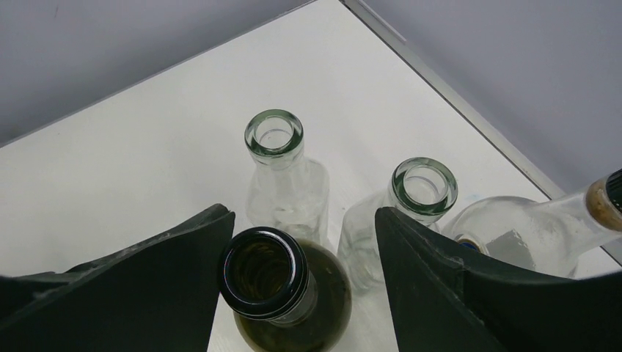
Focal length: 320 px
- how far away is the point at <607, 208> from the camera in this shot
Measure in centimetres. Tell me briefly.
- Somewhere near 15.0 centimeters.
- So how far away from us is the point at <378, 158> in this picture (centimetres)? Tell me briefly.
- I'd say 43.4 centimeters.
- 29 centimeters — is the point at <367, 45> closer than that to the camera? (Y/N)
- N
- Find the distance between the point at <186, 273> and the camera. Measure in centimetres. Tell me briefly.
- It's roughly 10.0 centimeters from the lens.
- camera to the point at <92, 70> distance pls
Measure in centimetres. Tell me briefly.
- Roughly 51.0 centimeters.
